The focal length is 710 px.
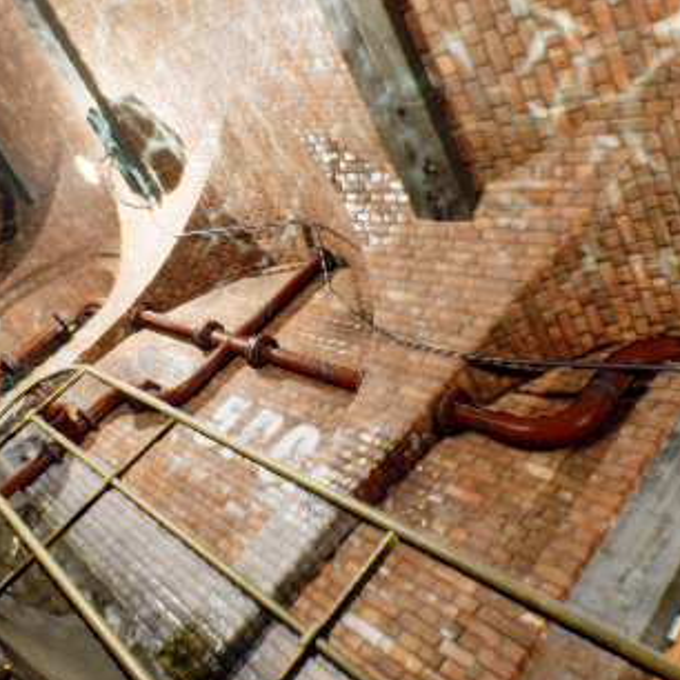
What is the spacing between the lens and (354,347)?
691 cm

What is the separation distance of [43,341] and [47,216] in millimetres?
3385

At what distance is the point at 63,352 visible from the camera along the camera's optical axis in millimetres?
9090

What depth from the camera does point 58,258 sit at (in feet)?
41.5

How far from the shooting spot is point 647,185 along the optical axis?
4795 millimetres

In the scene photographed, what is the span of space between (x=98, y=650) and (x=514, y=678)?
2636 mm

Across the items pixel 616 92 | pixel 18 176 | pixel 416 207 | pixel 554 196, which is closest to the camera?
pixel 616 92

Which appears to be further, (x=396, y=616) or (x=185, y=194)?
(x=185, y=194)

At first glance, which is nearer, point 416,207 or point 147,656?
point 147,656

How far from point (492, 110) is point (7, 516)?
4.00 metres

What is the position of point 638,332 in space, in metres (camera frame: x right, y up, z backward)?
(2.08, 0.11, -5.55)

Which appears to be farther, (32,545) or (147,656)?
(147,656)

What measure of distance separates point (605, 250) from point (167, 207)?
226 inches

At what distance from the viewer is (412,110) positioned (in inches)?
203

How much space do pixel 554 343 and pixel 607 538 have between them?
1.61m

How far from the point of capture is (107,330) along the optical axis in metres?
8.97

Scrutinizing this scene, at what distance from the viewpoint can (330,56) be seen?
561cm

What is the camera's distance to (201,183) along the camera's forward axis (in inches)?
330

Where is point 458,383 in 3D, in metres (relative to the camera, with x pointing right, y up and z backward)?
(0.83, -0.28, -5.57)

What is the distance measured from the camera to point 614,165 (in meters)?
4.79

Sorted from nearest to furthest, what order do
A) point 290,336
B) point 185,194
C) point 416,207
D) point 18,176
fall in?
1. point 416,207
2. point 290,336
3. point 185,194
4. point 18,176

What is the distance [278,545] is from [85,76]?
616cm

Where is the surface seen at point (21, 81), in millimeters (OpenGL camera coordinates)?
(-5194, 4222, -10498)
